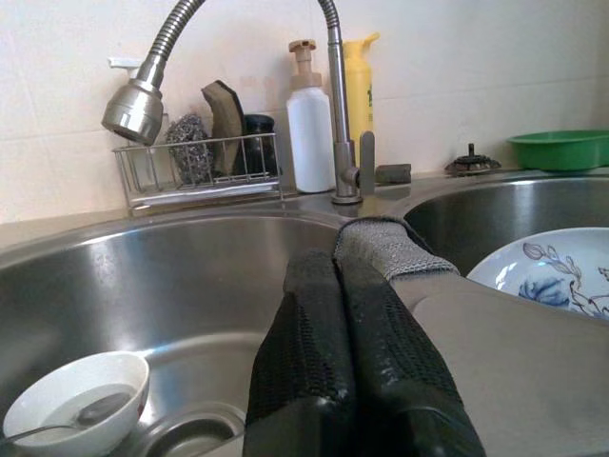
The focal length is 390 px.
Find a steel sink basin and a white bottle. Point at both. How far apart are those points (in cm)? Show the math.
Steel sink basin: pixel (183, 290), depth ≈ 47.8 cm
White bottle: pixel (309, 118), depth ≈ 49.6 cm
Gap in the image plane ≈ 26.9 cm
Depth gap = 49.6 - 47.8 = 1.8 cm
Total distance = √(gap in the image plane² + depth gap²) = √(26.9² + 1.8²) = 27.0 cm
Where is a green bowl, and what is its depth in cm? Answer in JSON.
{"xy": [584, 154], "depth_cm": 48.4}
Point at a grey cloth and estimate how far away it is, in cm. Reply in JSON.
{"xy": [379, 242], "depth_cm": 31.7}
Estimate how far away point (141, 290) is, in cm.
46.2
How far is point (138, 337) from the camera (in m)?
0.458
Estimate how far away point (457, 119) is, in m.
0.583
